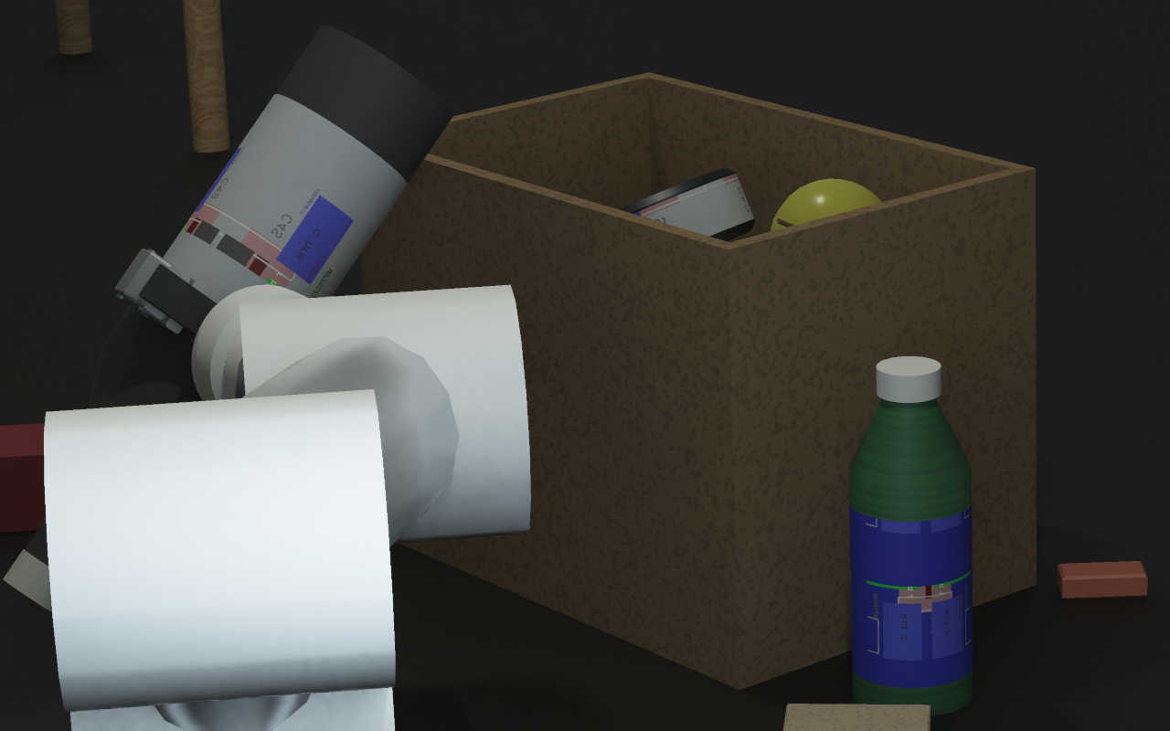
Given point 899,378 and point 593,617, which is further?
point 593,617

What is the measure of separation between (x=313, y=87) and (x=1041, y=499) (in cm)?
51.2

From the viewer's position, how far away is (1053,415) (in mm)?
2183

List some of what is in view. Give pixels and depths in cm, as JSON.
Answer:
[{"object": "bottle", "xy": [910, 547], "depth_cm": 174.6}]

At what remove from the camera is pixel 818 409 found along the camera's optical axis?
1804 millimetres

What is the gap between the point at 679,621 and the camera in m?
1.838

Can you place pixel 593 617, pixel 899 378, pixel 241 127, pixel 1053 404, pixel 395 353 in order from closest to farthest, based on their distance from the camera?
pixel 395 353 < pixel 899 378 < pixel 593 617 < pixel 1053 404 < pixel 241 127

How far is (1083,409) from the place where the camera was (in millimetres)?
2190

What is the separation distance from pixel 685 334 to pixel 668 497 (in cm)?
8.8

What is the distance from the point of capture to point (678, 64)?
3.057 metres

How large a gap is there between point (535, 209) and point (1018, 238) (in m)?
0.239

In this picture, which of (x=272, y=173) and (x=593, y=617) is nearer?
(x=272, y=173)

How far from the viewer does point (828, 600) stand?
183.7cm

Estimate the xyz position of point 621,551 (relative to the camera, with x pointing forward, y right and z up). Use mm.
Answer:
(1864, 18, -92)

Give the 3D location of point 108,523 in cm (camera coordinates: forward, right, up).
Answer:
(127.7, -16.1, -5.3)

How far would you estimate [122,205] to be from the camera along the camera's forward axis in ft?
8.879

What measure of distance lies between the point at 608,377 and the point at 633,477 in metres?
0.050

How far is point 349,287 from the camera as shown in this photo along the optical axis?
248.6 centimetres
